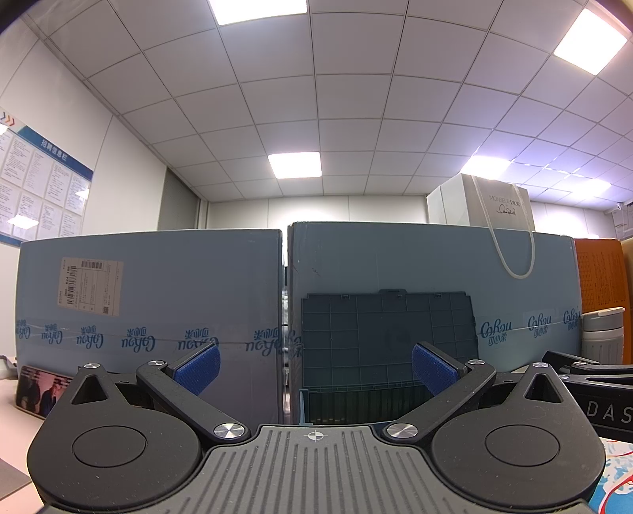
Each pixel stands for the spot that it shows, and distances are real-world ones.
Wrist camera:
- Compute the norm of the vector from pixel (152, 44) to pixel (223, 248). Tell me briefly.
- Straight line: 206 centimeters.
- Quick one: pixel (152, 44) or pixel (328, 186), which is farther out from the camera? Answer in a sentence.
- I'd go with pixel (328, 186).
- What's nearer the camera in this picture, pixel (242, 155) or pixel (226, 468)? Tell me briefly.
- Should be pixel (226, 468).
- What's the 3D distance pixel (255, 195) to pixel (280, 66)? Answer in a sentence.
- That's roughly 246 centimeters.
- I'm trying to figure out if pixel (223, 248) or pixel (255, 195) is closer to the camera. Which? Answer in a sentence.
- Pixel (223, 248) is closest.
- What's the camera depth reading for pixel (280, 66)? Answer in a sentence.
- Its depth is about 175 centimeters.
